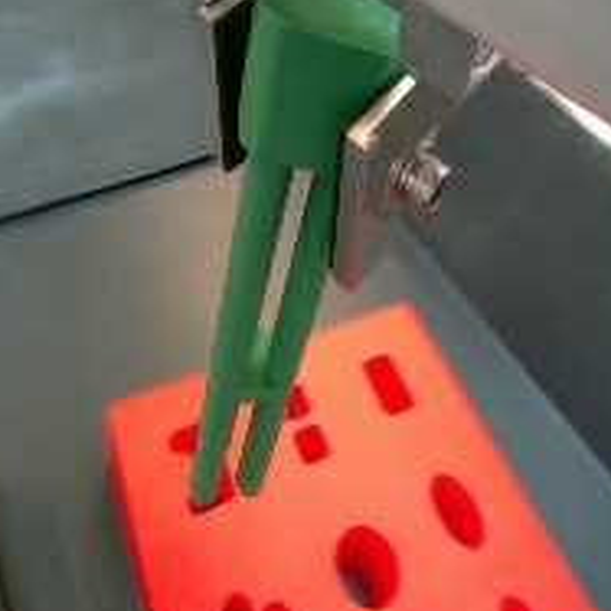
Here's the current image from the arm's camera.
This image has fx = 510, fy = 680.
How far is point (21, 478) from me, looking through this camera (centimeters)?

31.3 centimeters

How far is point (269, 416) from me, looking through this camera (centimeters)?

18.4 centimeters

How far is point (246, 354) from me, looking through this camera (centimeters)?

16.1 centimeters

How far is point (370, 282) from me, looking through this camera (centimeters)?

47.8 centimeters

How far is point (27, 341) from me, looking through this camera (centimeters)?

36.3 centimeters

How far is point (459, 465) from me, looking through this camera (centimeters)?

33.5 centimeters

